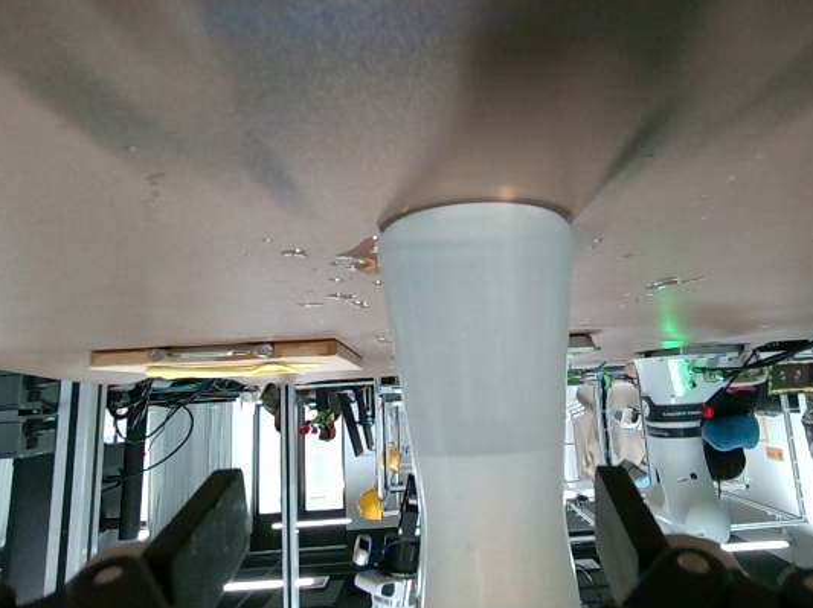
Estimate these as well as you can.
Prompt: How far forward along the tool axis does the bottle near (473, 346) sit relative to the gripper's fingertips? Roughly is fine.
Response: 1 inch

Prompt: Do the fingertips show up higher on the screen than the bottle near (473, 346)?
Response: no

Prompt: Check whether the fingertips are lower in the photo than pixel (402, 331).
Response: yes

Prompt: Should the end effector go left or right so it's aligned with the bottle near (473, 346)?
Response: right

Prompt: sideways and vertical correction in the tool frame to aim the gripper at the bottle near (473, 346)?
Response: 15 mm to the right, then 30 mm up

